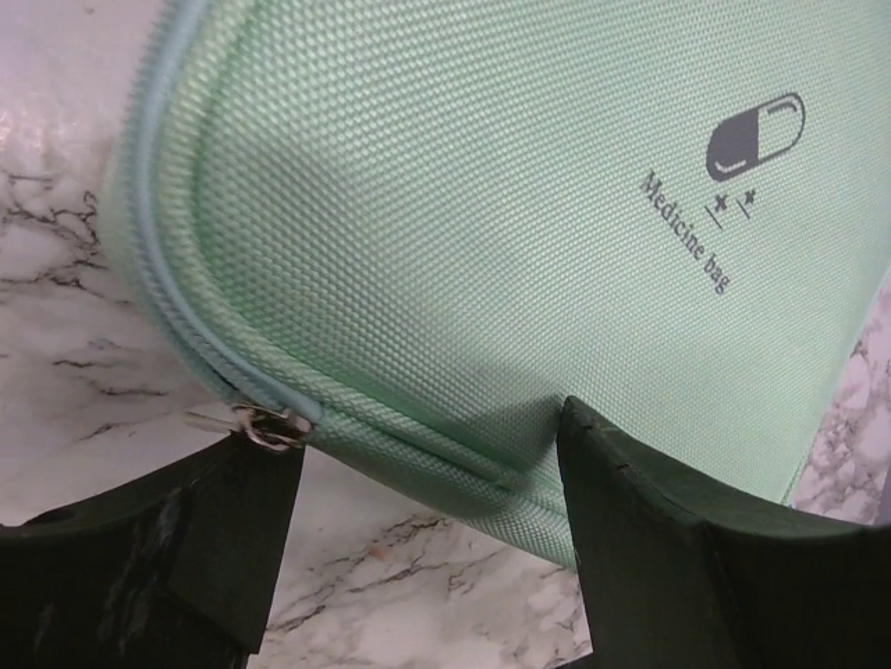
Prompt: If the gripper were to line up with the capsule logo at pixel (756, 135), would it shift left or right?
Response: Right, as far as I can tell.

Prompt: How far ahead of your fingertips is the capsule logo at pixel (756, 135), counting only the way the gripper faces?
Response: 0.073 metres in the pointing direction.

